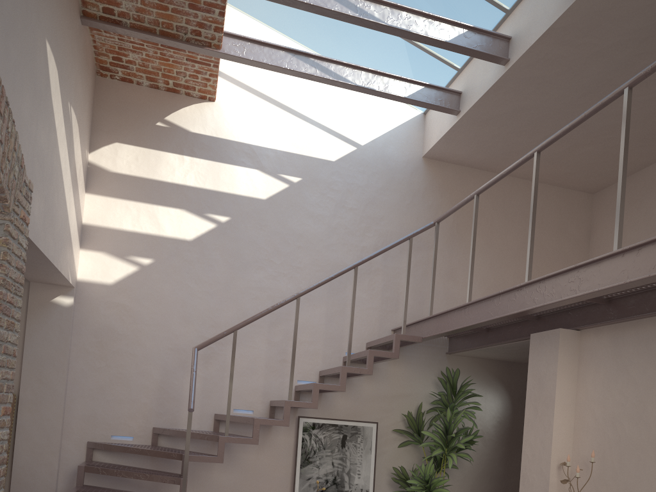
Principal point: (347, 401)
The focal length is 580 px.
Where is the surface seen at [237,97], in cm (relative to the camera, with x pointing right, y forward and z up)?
(-116, 611, 320)

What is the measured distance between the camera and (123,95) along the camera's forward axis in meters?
5.80

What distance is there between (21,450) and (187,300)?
212 cm

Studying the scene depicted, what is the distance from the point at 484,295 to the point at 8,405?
5122mm

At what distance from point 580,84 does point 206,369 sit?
4.36 meters

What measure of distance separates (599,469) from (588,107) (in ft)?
11.4

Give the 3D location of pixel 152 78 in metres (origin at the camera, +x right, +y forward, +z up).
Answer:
(-1.95, 5.78, 3.21)

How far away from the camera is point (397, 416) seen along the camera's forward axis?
6591 millimetres

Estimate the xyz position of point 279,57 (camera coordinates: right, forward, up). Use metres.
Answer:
(-0.62, 5.31, 3.14)

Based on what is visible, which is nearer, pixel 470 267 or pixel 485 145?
pixel 470 267

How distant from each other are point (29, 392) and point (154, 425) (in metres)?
1.16

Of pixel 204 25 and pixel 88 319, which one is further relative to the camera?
pixel 88 319

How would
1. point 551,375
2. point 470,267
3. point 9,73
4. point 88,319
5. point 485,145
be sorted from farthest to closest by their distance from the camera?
point 485,145, point 88,319, point 470,267, point 551,375, point 9,73

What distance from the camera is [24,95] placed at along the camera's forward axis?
355 centimetres

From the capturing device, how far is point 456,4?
508 cm

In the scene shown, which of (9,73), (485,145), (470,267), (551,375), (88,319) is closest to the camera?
(9,73)

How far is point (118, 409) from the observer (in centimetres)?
578

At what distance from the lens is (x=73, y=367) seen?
5.66 m

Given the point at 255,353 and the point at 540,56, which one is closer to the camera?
the point at 540,56

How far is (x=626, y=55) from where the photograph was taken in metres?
4.63

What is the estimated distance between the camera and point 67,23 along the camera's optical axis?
14.5 ft

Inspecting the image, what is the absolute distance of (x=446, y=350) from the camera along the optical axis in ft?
22.2

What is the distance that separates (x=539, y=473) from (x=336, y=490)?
2.34m
